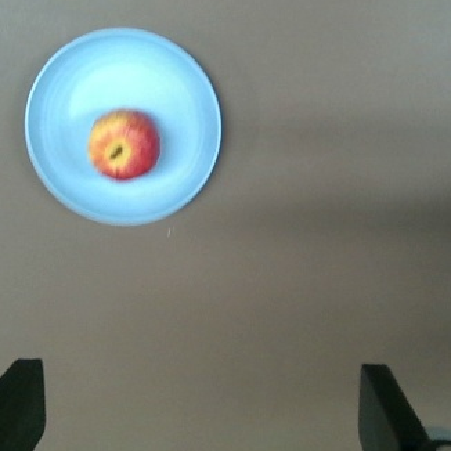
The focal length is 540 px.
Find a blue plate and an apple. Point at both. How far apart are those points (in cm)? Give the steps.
Blue plate: at (116, 68), depth ~ 55.1 cm
Apple: at (123, 141), depth ~ 51.6 cm
Difference across the image ~ 8.0 cm
Depth difference = 55.1 - 51.6 = 3.5 cm
Straight-line distance = sqrt(difference across the image**2 + depth difference**2) = sqrt(8.0**2 + 3.5**2) = 8.7 cm
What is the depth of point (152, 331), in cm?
62.8
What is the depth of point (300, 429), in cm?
67.4
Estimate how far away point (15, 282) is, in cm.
60.3
